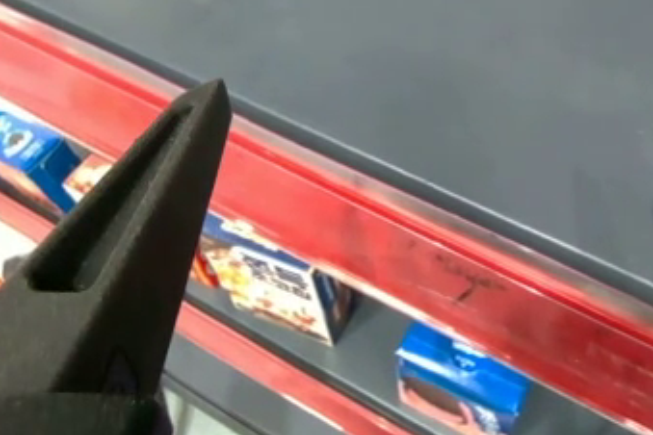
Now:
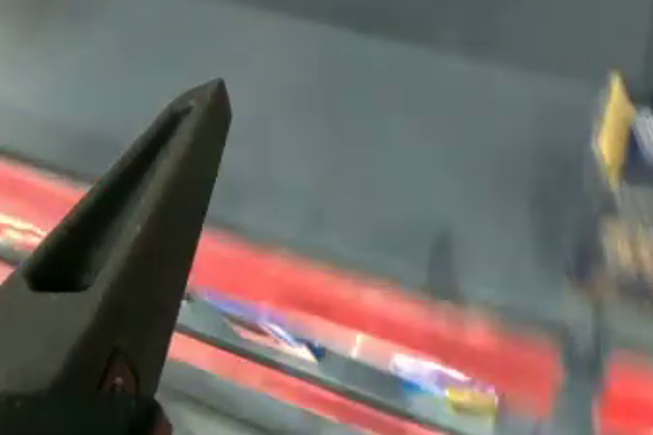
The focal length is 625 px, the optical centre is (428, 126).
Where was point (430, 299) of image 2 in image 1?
out of view
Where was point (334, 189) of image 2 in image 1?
out of view
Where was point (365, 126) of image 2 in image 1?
out of view
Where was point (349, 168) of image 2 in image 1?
out of view
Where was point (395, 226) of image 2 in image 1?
out of view
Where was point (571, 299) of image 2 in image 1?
out of view
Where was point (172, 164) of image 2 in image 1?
on the gripper
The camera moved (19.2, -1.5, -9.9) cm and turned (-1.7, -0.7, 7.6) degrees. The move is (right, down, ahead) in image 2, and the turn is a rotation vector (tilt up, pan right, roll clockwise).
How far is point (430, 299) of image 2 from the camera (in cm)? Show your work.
Match in image 1: out of view, so can't triangulate
Depth ≈ 29.8 cm
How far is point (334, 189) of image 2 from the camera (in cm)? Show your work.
Match in image 1: out of view, so can't triangulate
Depth ≈ 33.3 cm
